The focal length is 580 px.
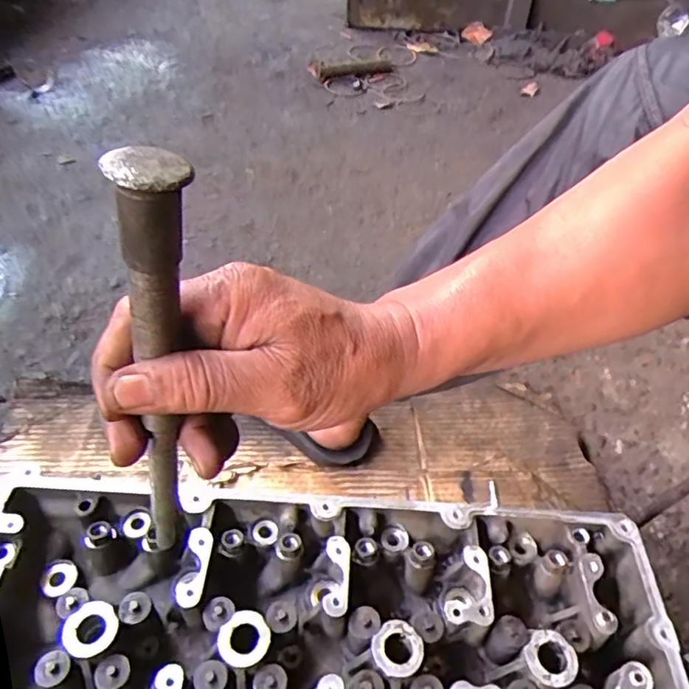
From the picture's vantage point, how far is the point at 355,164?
1.086 meters

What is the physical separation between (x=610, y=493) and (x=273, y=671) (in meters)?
0.405

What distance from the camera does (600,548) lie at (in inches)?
18.62

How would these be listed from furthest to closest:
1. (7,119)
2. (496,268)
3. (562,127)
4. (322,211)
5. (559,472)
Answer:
(7,119)
(322,211)
(559,472)
(562,127)
(496,268)

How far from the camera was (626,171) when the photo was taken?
0.292 metres

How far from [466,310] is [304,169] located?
846 millimetres

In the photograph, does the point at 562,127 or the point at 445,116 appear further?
the point at 445,116

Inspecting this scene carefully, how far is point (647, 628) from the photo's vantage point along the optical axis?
41.4 cm

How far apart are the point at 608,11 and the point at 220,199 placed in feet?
4.053

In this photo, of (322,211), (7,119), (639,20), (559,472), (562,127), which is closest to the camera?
(562,127)

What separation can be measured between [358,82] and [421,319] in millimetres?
1238

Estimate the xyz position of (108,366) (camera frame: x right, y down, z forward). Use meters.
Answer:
(-0.091, 0.008, 0.226)

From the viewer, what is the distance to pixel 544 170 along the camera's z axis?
1.462 ft

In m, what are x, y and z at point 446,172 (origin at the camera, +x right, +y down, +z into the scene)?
(0.186, -0.312, 1.059)

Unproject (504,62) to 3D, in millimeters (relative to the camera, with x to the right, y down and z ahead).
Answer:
(402, -709, 1464)

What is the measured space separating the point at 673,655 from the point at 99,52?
145.1 cm

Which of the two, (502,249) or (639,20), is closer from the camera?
(502,249)

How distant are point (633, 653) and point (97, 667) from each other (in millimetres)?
376

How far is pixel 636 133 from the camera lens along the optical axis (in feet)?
1.262

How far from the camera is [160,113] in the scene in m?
1.090

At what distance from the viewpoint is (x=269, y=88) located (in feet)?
4.257

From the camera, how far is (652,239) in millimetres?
273

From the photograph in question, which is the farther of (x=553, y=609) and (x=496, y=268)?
(x=553, y=609)
